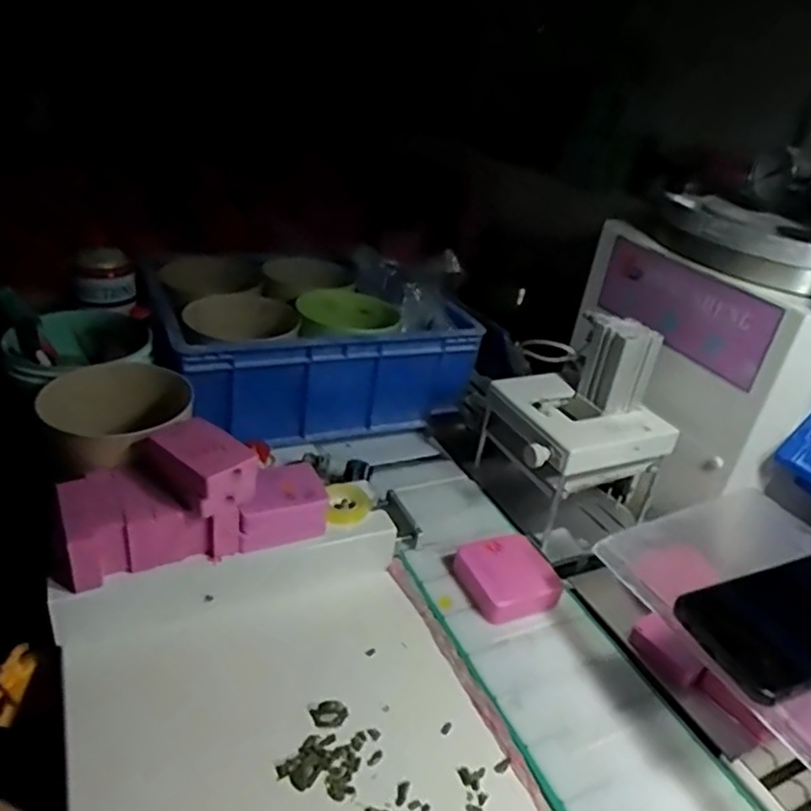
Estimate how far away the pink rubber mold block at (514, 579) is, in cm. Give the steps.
Edge pixels: (463, 590), (551, 565)
Physical size ≈ 7.5 cm
Apparent size = √((551 − 463)² + (590 − 565)²) = 91 px
Focal length ≈ 650 px
Depth = focal length × physical size / apparent size = 650 × 7.5 / 91 = 53.6 cm
